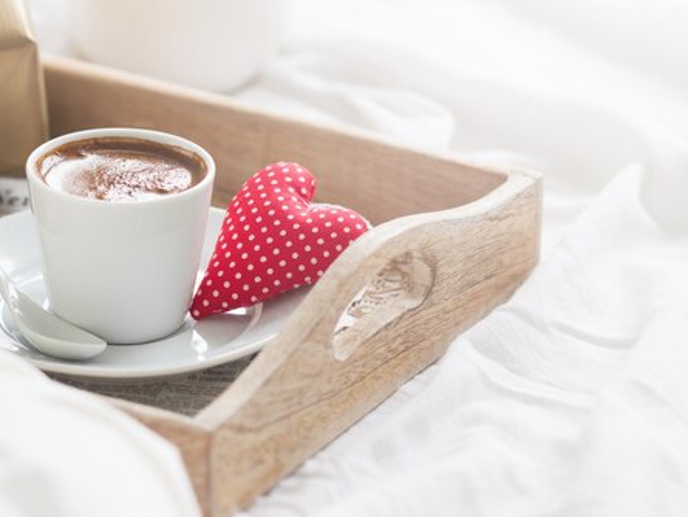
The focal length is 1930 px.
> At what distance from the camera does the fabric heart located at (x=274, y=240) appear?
78.7 centimeters
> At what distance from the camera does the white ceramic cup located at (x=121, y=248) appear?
75.7 centimeters
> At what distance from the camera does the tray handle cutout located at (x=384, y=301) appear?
81.4 centimeters
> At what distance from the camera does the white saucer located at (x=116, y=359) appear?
76.5 centimeters
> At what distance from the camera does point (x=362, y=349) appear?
74.0 centimeters
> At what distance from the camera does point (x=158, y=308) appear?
77.2 centimeters
